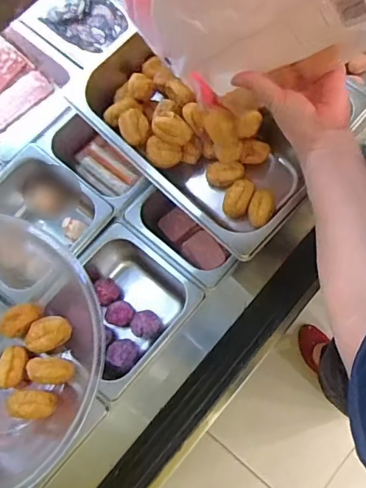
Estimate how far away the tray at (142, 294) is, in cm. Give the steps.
Endpoints: (201, 289), (103, 399)
Real size ≈ 19.3 cm
Size in the image = √((201 − 103)² + (399 − 289)²) = 147 px
Focal length ≈ 460 px
Distance from the camera = focal length × real size ÷ size in the image = 460 × 19.3 ÷ 147 = 60.4 cm
